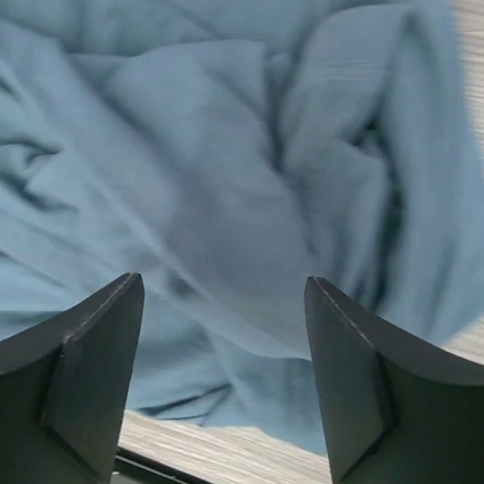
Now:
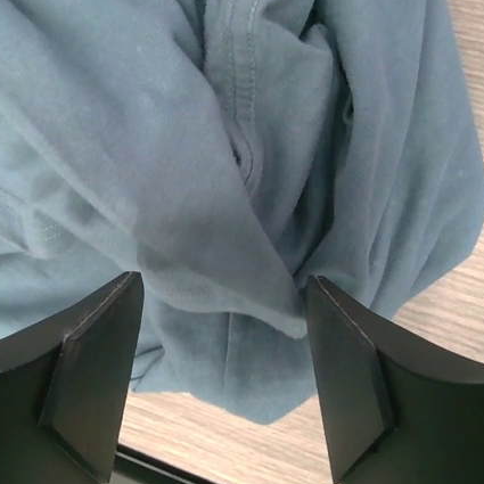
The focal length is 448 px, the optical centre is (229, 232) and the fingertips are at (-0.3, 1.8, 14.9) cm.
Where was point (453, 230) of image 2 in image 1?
[479, 290]
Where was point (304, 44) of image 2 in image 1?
[363, 156]
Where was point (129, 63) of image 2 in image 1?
[219, 167]
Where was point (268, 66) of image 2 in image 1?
[333, 172]
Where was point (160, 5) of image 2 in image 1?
[246, 124]
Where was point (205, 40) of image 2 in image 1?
[282, 151]
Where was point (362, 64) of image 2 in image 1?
[412, 171]
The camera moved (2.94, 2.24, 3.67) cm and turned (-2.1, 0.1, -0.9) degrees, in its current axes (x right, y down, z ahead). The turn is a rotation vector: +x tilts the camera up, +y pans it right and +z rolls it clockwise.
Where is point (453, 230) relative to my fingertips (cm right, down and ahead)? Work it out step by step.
In image 1: (479, 290)
Lens distortion: small
Corrected for the turn = (479, 290) rotated by (2.1, -0.1, 0.9) degrees = (476, 277)
Shift in y = 277 - 230 = 47 px
Pixels from centre = 277 - 232 = 45 px
Depth = (focal length * move down - pixels from centre * move ahead) / shift = (448 * 2.24 - 45 * 3.67) / 47 = (1003.52 - 165.15) / 47 = 838.37 / 47 = 17.8 cm
Right of the camera = (x - centre x) * depth / focal length = (453 - 229) * 17.8 / 448 = 8.9 cm
Down from the camera = (y - centre y) * depth / focal length = (230 - 232) * 17.8 / 448 = -0.1 cm
From the fingertips = (right, down, depth) - fingertips = (8.9, -0.1, 17.8) - (-0.3, 1.8, 14.9) = (9.2, -1.9, 2.9) cm
Would closing now pinch that exact spot? no
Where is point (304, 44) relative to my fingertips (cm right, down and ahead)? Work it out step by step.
In image 1: (363, 156)
Lens distortion: small
Corrected for the turn = (363, 156) rotated by (2.1, -0.1, 0.9) degrees = (364, 141)
Shift in y = 141 - 44 = 97 px
Pixels from centre = 141 - 232 = -91 px
Depth = (focal length * move down - pixels from centre * move ahead) / shift = (448 * 2.24 - (-91) * 3.67) / 97 = (1003.52 - (-333.97)) / 97 = 1337.49 / 97 = 13.8 cm
Right of the camera = (x - centre x) * depth / focal length = (304 - 229) * 13.8 / 448 = 2.3 cm
Down from the camera = (y - centre y) * depth / focal length = (44 - 232) * 13.8 / 448 = -5.8 cm
From the fingertips = (right, down, depth) - fingertips = (2.3, -5.8, 13.8) - (-0.3, 1.8, 14.9) = (2.6, -7.6, -1.1) cm
Would closing now pinch that exact spot? no
